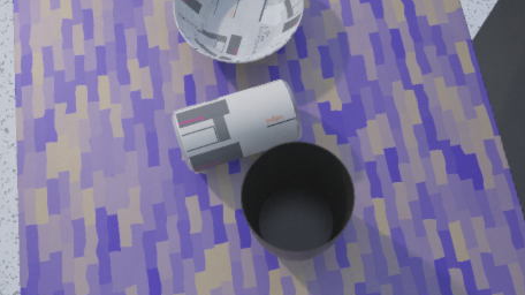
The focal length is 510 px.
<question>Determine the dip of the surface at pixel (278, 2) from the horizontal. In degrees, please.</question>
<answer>48</answer>
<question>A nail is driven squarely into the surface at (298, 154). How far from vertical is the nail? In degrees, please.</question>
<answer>89</answer>
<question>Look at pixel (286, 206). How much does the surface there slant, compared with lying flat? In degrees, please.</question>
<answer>0</answer>
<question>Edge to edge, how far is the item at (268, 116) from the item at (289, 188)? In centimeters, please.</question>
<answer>3.4</answer>
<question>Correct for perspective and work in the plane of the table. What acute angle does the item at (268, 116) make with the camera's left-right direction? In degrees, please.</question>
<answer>17</answer>
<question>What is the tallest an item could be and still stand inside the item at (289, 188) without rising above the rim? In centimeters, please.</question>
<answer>11.4</answer>
